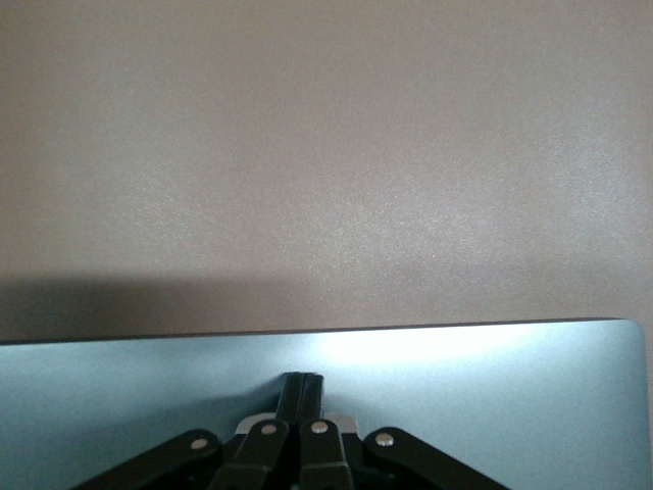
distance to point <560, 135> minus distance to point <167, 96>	3 centimetres
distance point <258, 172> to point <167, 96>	5 centimetres
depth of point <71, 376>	15 centimetres
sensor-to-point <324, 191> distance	18 centimetres
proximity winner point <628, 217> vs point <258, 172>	Point <258, 172>
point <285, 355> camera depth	16 centimetres
